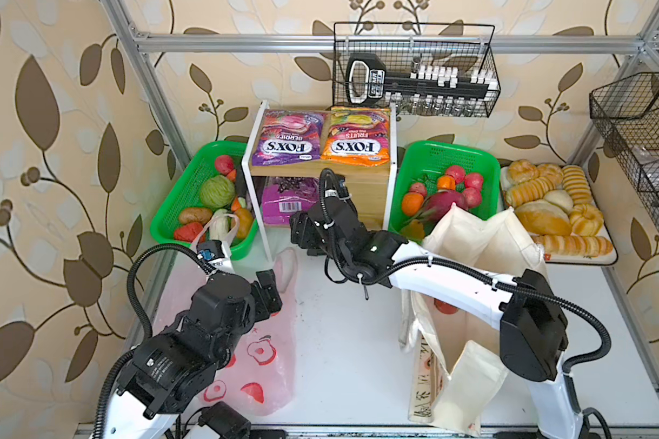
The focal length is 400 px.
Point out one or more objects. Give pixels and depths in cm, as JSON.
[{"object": "green cabbage", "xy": [218, 192], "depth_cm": 105.8}, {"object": "large round bread loaf", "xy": [541, 215], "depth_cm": 104.4}, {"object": "orange tangerine", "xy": [413, 201], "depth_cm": 107.5}]
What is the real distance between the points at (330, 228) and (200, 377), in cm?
26.5
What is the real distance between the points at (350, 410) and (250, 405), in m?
0.203
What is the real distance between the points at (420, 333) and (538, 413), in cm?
22.4
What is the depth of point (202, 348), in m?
0.491
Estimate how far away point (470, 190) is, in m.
1.098
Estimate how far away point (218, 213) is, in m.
1.074
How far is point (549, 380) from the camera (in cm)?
52.6
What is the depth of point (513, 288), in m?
0.518
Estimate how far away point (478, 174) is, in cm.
113.6
